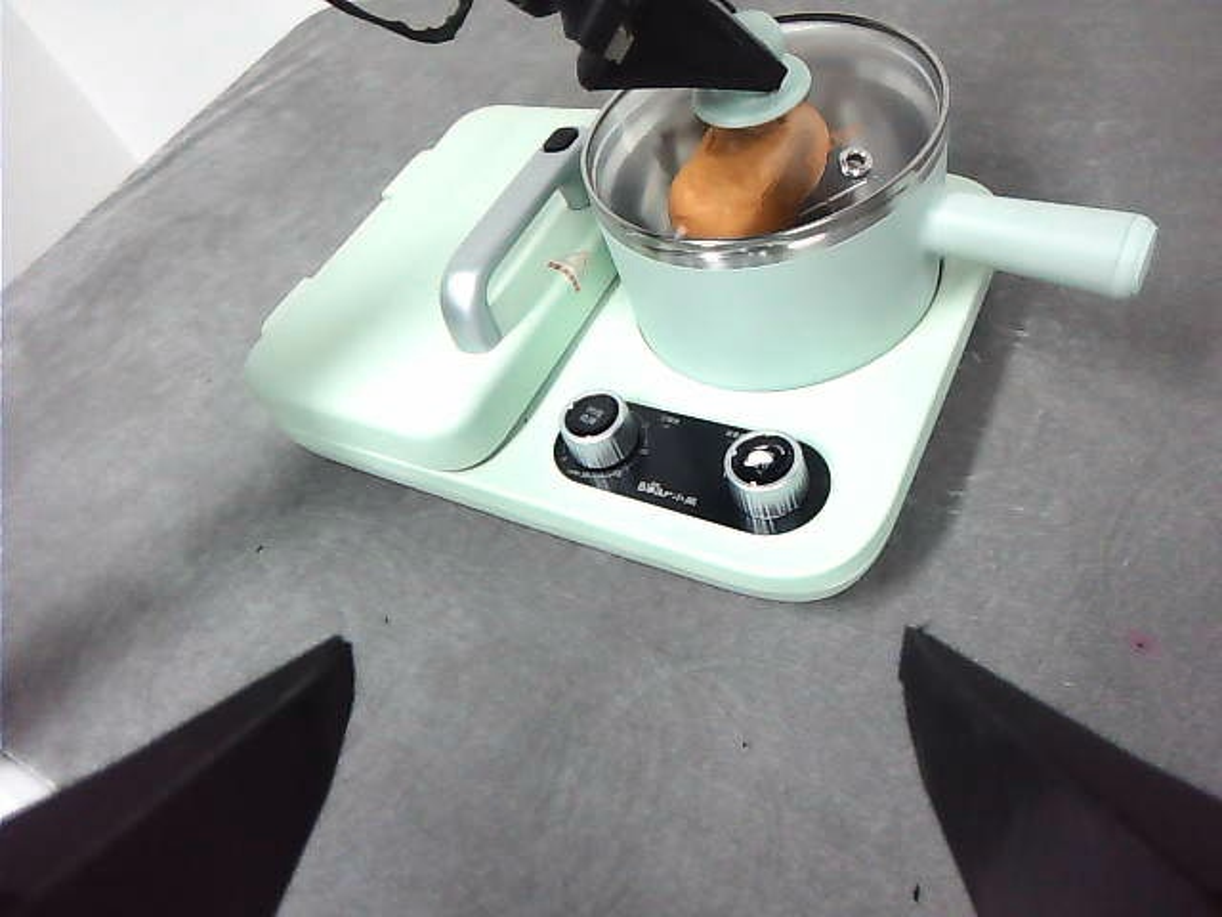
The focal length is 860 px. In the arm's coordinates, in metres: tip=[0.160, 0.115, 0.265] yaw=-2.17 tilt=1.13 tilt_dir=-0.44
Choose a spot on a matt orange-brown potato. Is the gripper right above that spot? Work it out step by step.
Matt orange-brown potato: at (745, 176)
Going straight down, the gripper lands: below the image
Gap right in the image ≈ 0.021 m
Gap up in the image ≈ 0.278 m
Image right, in the arm's axes = (cos(yaw), sin(yaw)) = (cos(-2.17), sin(-2.17)) = (-0.564, -0.826)
Image up, in the arm's axes = (-sin(yaw), cos(yaw)) = (0.826, -0.564)
Move = gap right × image right + gap up × image up = 0.021 × (-0.564, -0.826) + 0.278 × (0.826, -0.564) = (0.218, -0.174) m
Goal = tip + move = (0.160, 0.115) + (0.218, -0.174) = (0.378, -0.059) m
Distance to move = √(0.218² + (-0.174)²) = 0.279 m
Lined up (within 0.02 m)? 0.279 ≥ 0.02, so no
